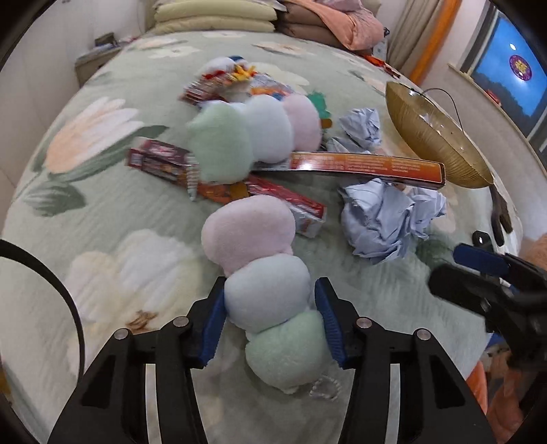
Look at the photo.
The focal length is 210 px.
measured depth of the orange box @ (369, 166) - 5 inches.
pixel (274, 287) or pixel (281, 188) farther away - Pixel (281, 188).
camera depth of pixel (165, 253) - 5 inches.
